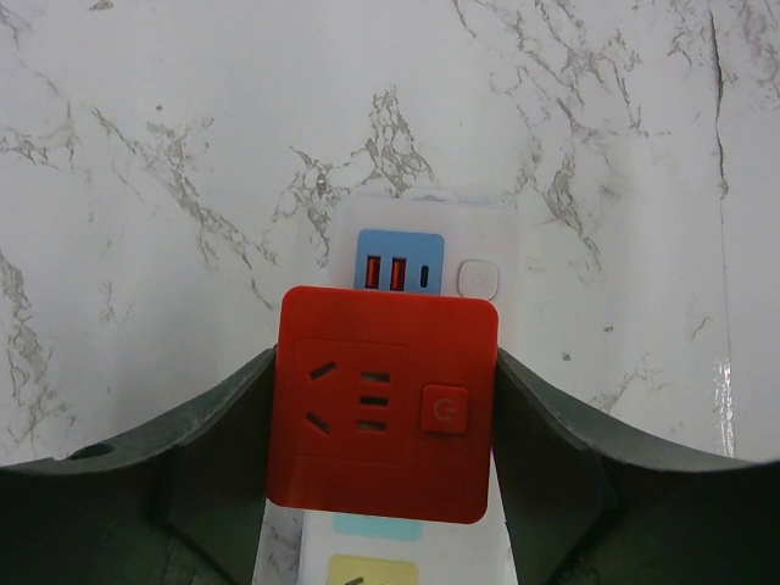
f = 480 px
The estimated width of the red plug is 56 mm.
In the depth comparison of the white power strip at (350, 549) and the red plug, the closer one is the red plug.
